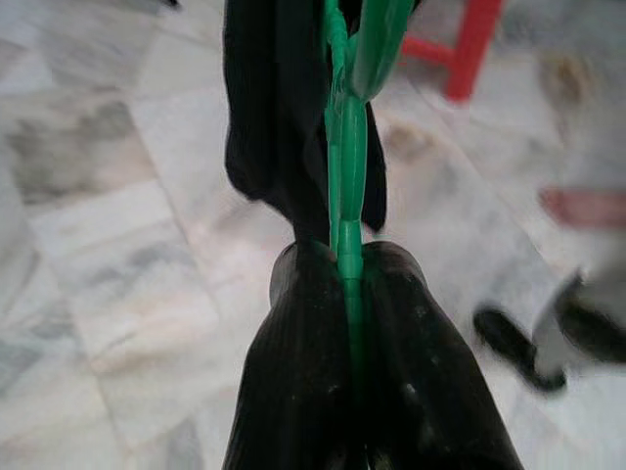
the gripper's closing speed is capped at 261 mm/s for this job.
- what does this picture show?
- a black gripper holding a green plastic-looking object, with dark fabric hanging just beyond it.
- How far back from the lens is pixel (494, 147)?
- 92.0 cm.
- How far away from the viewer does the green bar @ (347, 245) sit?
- 8.0 cm.
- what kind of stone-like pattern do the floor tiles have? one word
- marble
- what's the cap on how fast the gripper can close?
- 261 mm/s
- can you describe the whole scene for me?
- a dark two-fingered gripper is pinching a shiny green object above a pale tiled floor with grey and brown veining. black cloth hangs down by the green object, and part of something red stands near the top right. some blurry things, including a dark one and a pinkish one, are over on the right side.
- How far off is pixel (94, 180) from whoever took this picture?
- 91.5 cm.
